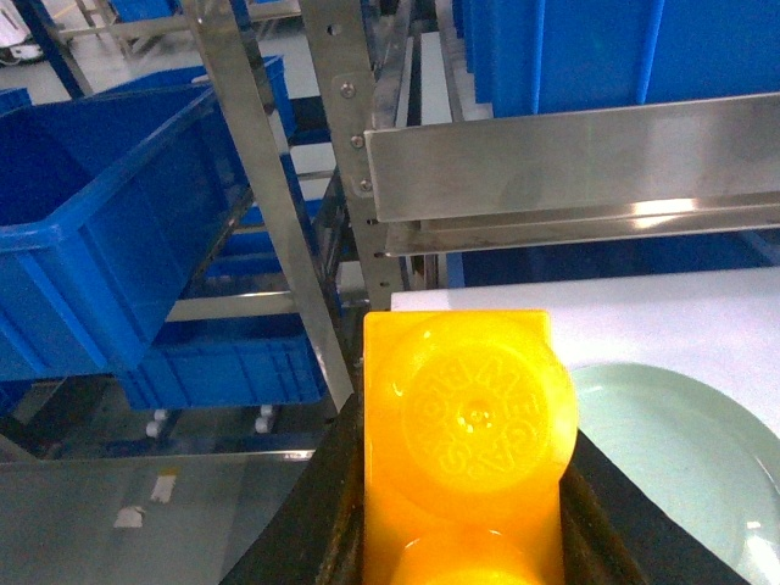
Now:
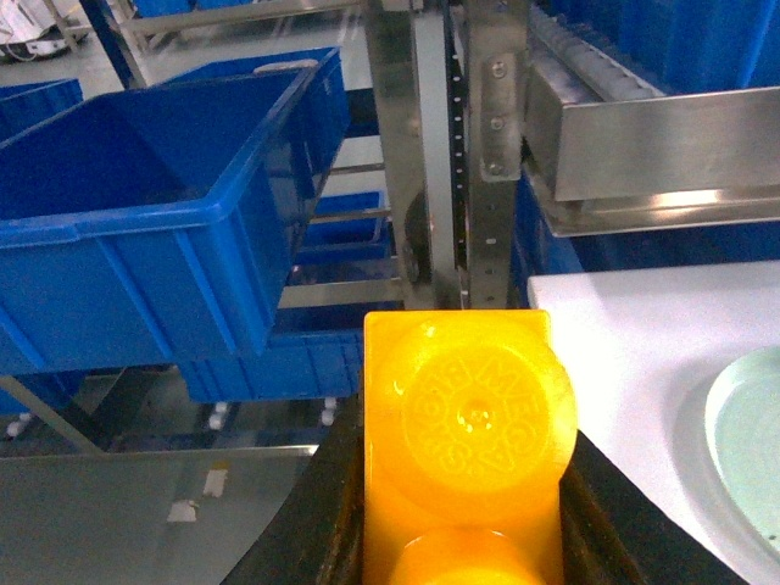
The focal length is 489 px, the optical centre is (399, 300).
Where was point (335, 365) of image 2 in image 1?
[267, 373]
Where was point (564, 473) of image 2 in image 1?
on the gripper
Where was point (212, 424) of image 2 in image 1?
[149, 431]
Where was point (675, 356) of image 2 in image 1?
hidden
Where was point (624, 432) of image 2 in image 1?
hidden
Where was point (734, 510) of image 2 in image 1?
hidden
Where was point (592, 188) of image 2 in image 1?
[411, 209]
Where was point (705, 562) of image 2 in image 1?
on the gripper
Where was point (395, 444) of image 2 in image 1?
moved
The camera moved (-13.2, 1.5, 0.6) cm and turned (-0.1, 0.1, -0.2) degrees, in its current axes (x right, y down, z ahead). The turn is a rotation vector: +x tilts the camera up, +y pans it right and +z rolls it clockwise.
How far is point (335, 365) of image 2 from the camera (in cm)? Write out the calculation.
Same point in image 1: (267, 373)
Lens distortion: small
Without the rotation = (267, 373) rotated by (0.1, -0.1, 0.2) degrees = (266, 372)
Disparity in x = 266 − 335 = -69 px
Pixels from centre = 266 − 399 = -133 px
Depth = (focal length × move right − pixels from centre × move ahead) ÷ disparity = (489 × (-13.2) − (-133) × 0.6) ÷ (-69) = (-6454.8 − (-79.8)) ÷ (-69) = -6375 ÷ (-69) = 92.4 cm
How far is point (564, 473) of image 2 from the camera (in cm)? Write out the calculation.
Same point in image 1: it moves with the camera, so can't triangulate
Estimated depth ≈ 7.1 cm
